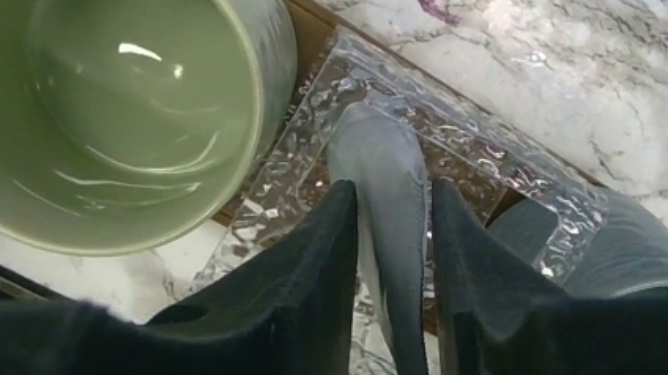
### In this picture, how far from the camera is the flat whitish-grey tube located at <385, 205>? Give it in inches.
5.0

